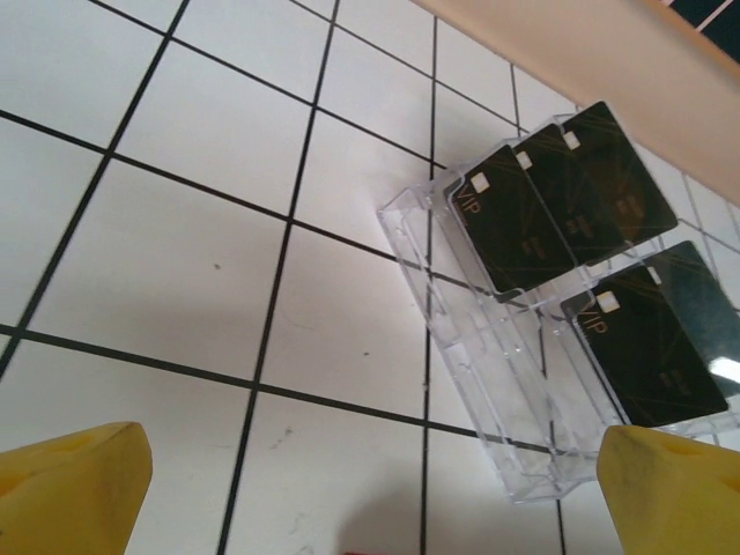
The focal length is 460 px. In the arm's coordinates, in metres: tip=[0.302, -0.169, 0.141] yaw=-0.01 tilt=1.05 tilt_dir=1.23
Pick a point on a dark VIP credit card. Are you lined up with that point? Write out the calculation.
Dark VIP credit card: pixel (512, 231)
Spot straight below the gripper: (218, 488)
Offset right in the image ≈ 0.142 m
Offset up in the image ≈ 0.147 m
Image right, in the arm's axes = (cos(yaw), sin(yaw)) = (cos(-0.01), sin(-0.01)) = (1.000, -0.010)
Image up, in the arm's axes = (-sin(yaw), cos(yaw)) = (0.010, 1.000)
Move = offset right · image right + offset up · image up = 0.142 · (1.000, -0.010) + 0.147 · (0.010, 1.000) = (0.143, 0.146) m
New position = tip + move = (0.302, -0.169) + (0.143, 0.146) = (0.445, -0.023) m
Distance to move = √(0.143² + 0.146²) = 0.204 m
Lined up (within 0.02 m)? 0.204 ≥ 0.02, so no
